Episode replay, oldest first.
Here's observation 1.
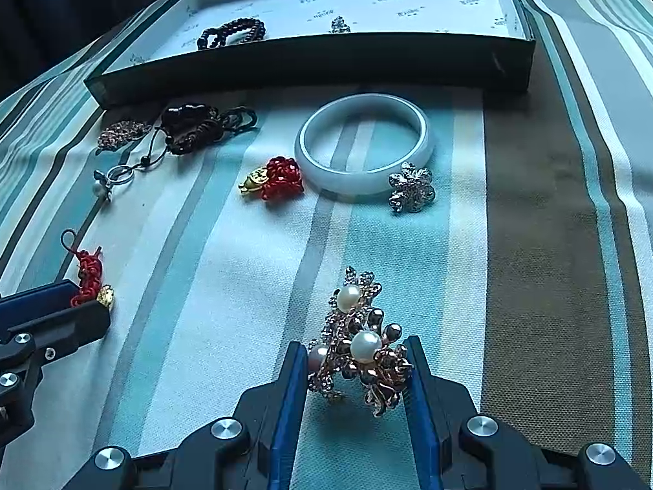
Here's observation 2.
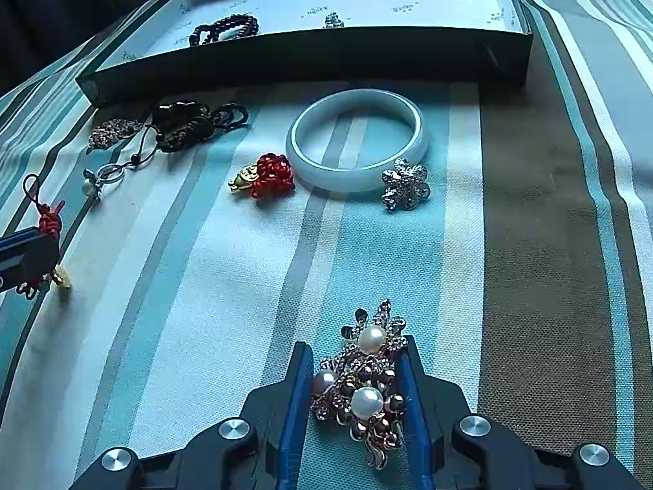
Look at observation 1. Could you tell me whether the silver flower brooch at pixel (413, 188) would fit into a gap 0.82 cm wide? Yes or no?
no
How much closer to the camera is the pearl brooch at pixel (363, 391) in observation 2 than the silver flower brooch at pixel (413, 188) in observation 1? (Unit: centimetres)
6.1
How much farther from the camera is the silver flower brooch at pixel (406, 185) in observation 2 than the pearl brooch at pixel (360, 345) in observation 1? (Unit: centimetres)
5.2
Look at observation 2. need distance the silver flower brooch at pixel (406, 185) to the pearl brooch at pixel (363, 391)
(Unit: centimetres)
8.8
